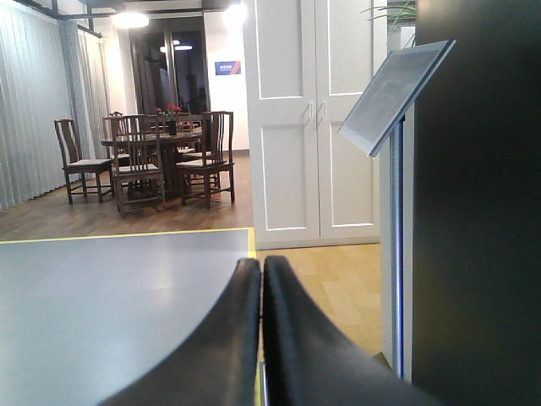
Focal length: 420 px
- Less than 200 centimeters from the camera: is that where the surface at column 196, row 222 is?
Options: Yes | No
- No
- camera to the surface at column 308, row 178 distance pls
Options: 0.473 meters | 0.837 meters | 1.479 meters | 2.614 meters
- 2.614 meters
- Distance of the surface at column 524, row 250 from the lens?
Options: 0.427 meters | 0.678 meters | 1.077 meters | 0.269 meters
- 0.678 meters
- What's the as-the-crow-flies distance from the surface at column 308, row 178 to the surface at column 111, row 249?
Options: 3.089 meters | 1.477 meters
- 1.477 meters
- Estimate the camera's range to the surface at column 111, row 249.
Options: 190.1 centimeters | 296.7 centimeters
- 296.7 centimeters
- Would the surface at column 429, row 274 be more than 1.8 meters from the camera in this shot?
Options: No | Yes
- No
